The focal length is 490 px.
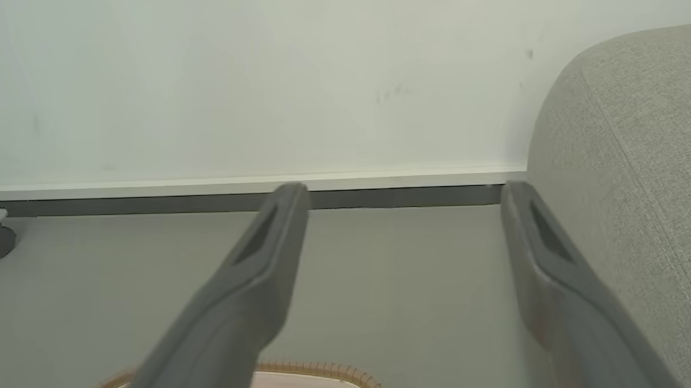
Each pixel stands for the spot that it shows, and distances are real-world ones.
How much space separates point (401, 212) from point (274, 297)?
2.382 ft

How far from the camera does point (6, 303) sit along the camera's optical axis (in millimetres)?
812

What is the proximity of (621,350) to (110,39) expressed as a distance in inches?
30.86

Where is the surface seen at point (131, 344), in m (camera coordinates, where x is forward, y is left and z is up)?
(0.702, 0.285, -0.202)

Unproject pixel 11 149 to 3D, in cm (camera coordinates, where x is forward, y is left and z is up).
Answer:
(87.9, 54.9, 7.5)

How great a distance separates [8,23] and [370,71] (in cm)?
51.0

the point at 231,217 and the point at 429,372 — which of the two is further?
the point at 231,217

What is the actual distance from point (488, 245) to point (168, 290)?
0.48 metres

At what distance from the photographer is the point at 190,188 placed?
853 millimetres

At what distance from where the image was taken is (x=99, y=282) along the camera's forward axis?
81.1 centimetres

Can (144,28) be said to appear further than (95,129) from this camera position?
No

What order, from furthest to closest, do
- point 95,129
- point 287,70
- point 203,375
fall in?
point 95,129, point 287,70, point 203,375

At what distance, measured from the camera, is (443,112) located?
68.2 cm

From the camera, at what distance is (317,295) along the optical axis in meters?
0.71

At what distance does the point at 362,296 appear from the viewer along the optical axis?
68.8 centimetres

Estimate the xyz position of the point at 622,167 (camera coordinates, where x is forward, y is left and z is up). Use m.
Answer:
(0.315, -0.192, 0.019)

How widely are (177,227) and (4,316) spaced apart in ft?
0.88

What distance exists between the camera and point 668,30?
0.42 metres

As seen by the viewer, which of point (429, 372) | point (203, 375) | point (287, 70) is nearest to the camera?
point (203, 375)

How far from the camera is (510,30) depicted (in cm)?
59.1

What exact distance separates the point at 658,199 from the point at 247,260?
0.908 ft

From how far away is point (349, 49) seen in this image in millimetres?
653
